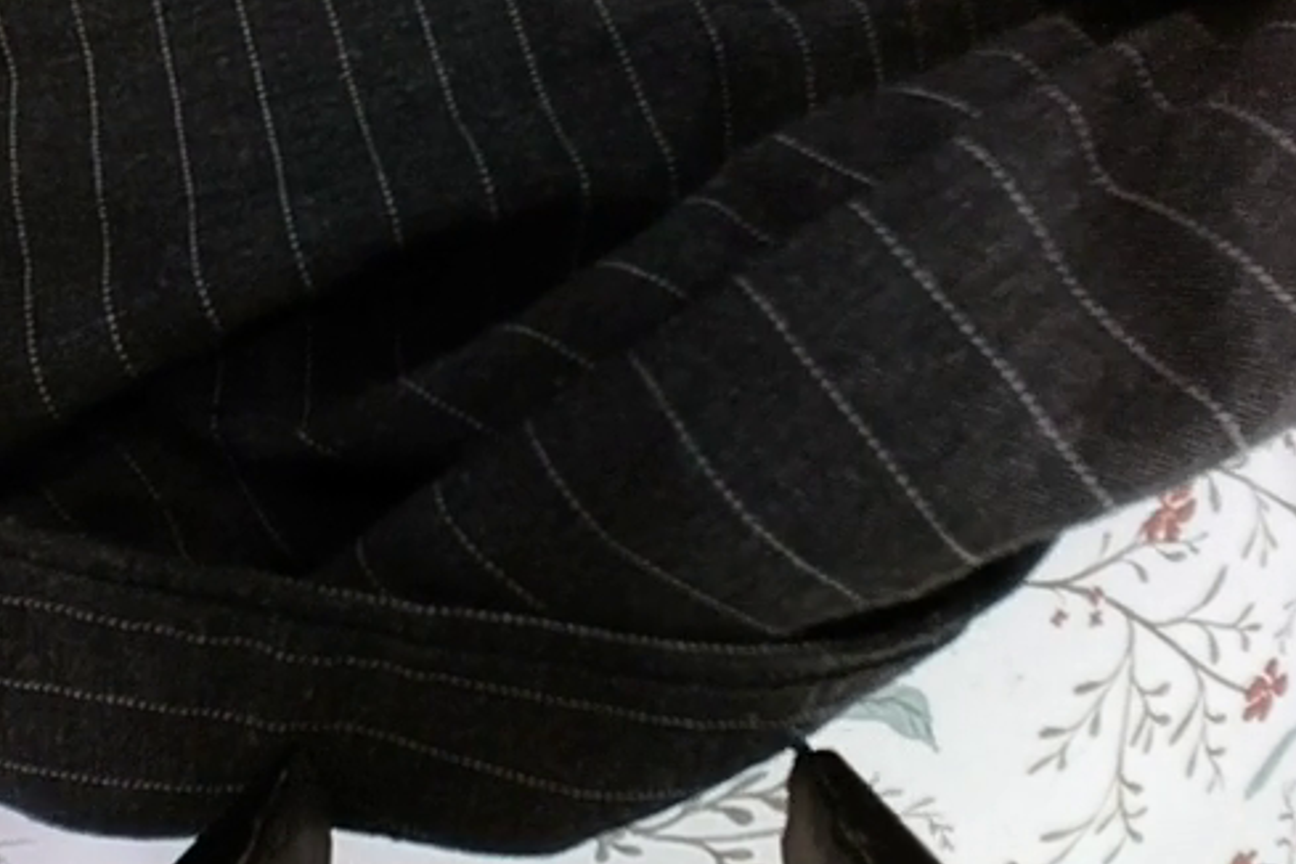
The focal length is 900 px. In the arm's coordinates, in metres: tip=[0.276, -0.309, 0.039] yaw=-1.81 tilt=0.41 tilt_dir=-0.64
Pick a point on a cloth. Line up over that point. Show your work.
Cloth: pixel (422, 242)
Spot straight below the gripper: (556, 792)
Offset right in the image: about -0.013 m
Offset up in the image: about 0.062 m
Image right, in the arm's axes = (cos(yaw), sin(yaw)) = (cos(-1.81), sin(-1.81)) = (-0.237, -0.972)
Image up, in the arm's axes = (-sin(yaw), cos(yaw)) = (0.972, -0.237)
Move = offset right * image right + offset up * image up = -0.013 * (-0.237, -0.972) + 0.062 * (0.972, -0.237) = (0.063, -0.002) m
New position = tip + move = (0.276, -0.309) + (0.063, -0.002) = (0.339, -0.311) m
Distance to move = sqrt(0.063^2 + (-0.002)^2) = 0.063 m
Lined up already (within 0.02 m)? 0.063 >= 0.02, so no
